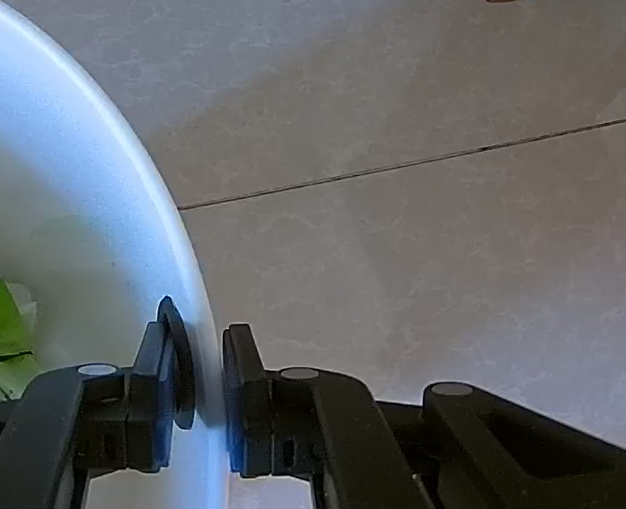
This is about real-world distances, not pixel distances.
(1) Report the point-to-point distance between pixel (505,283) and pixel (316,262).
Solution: 138 mm.
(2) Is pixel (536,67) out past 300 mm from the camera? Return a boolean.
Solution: True
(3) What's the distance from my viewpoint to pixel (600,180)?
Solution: 519 mm.
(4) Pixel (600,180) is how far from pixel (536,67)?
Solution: 106 mm.
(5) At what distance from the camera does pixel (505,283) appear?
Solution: 474 mm.
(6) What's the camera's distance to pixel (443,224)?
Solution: 475 mm.
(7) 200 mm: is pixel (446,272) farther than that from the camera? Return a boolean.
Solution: True
